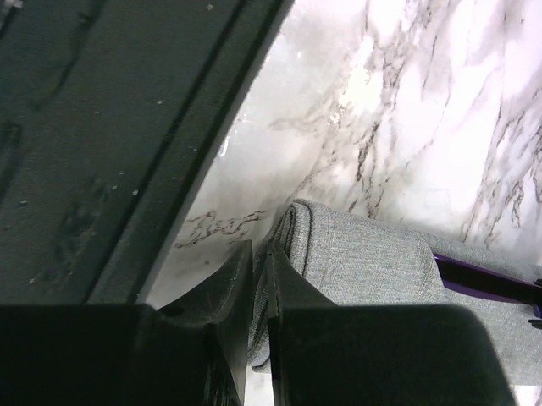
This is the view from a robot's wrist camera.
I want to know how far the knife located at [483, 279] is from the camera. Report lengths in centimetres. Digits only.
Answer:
19.4
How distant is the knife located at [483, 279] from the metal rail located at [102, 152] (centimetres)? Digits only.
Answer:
21.1
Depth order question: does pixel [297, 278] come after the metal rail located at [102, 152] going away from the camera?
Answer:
no
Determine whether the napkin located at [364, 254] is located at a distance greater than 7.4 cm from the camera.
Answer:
yes
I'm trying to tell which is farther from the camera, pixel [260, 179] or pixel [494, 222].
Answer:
pixel [494, 222]
